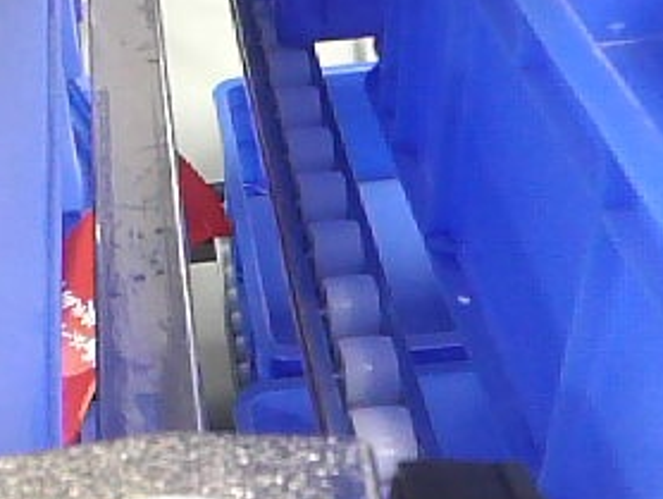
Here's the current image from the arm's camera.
camera-nearest of pixel 10,354 and pixel 504,29: pixel 10,354
camera range to pixel 332,490: 108 mm
pixel 10,354 to pixel 144,108 straight line: 354 mm
pixel 504,29 ↔ pixel 106,454 distance: 284 mm
farther target (pixel 616,356, pixel 106,454): pixel 616,356
